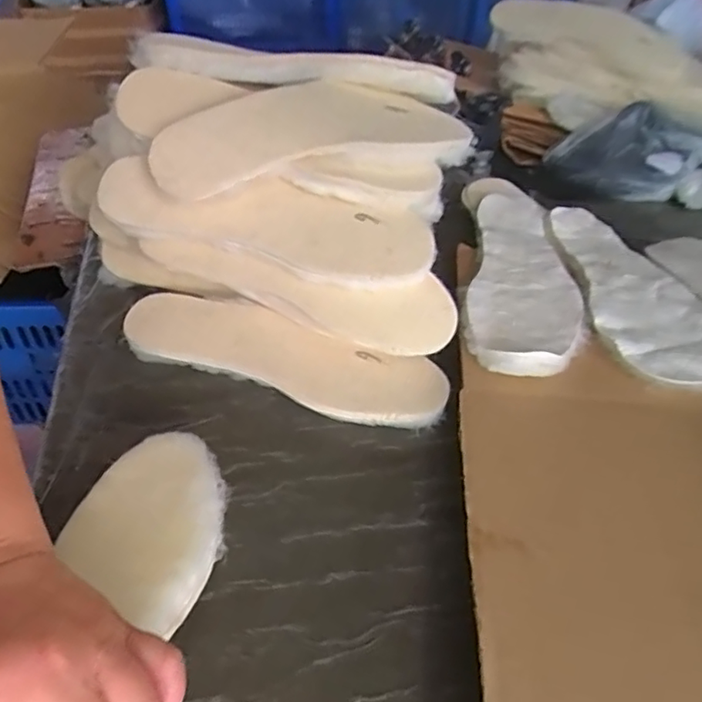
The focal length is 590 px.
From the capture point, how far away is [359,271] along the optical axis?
457mm

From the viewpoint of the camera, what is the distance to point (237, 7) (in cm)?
215.9

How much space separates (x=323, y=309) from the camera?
475mm

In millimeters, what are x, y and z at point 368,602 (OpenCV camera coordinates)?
(11, 156, 368)

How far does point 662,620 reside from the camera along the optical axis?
1.036ft

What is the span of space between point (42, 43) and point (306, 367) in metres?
1.047

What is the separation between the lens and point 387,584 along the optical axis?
0.377 meters

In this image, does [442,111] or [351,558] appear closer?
[351,558]

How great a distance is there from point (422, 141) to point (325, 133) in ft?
0.262

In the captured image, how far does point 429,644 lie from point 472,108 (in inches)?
24.28

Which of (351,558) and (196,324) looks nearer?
(351,558)

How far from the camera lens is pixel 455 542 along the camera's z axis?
39.5cm

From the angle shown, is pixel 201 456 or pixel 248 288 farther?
pixel 248 288

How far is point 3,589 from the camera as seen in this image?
252 mm

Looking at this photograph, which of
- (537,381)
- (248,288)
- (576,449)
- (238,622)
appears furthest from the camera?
(248,288)

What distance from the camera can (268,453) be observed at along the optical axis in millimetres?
443

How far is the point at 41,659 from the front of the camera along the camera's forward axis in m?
0.228

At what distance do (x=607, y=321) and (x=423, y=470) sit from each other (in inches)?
8.07

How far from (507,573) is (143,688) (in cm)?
19.7

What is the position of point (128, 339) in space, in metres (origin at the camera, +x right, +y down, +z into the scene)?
(-0.190, -0.010, 0.506)

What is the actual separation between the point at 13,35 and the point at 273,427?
111.6 cm

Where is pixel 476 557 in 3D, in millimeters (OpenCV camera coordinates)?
(72, 119, 342)

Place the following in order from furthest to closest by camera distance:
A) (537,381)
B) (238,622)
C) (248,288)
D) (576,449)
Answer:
1. (248,288)
2. (537,381)
3. (576,449)
4. (238,622)
